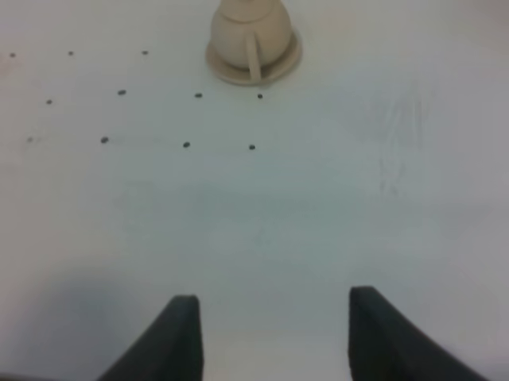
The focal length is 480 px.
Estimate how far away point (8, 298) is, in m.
0.406
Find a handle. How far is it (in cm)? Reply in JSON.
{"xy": [251, 44], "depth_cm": 49.6}
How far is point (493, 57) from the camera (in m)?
0.526
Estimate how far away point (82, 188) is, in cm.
47.3
